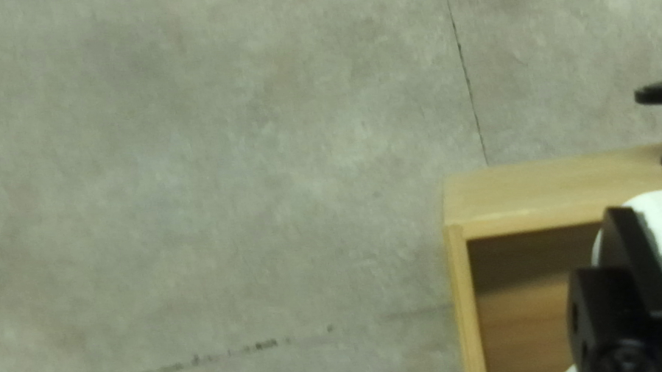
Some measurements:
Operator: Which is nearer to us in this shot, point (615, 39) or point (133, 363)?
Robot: Point (615, 39).
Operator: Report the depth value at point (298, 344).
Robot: 39.3cm.
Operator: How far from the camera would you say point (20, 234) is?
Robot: 39.5cm.
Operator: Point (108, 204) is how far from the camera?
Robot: 38.5cm.
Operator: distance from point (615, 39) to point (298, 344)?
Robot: 20.9cm.
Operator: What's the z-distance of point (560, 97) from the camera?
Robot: 34.3cm.
